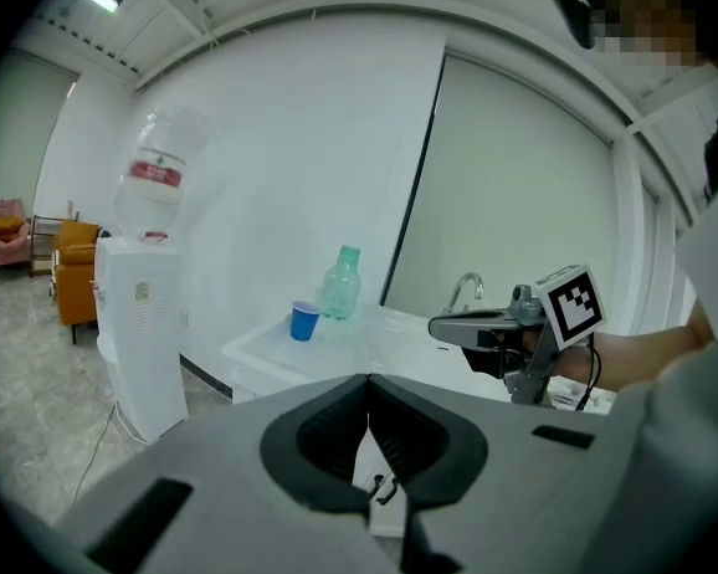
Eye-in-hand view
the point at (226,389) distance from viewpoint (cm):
92.8
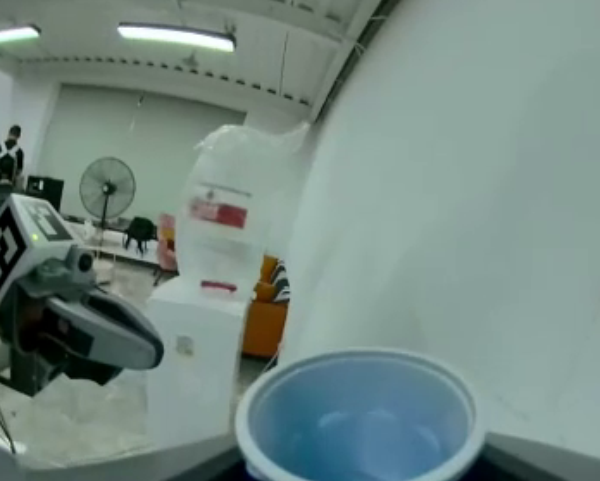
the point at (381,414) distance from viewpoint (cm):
8.3
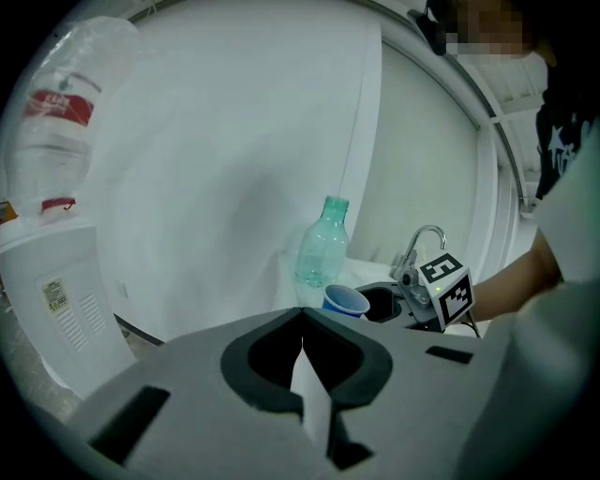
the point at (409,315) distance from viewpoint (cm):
14.5
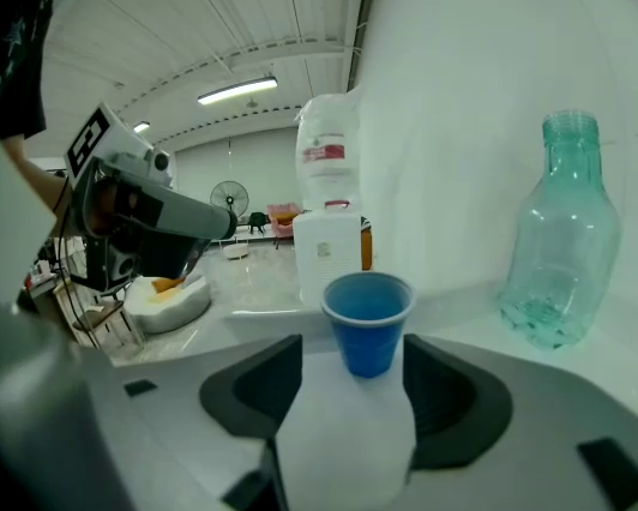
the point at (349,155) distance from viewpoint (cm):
67.2
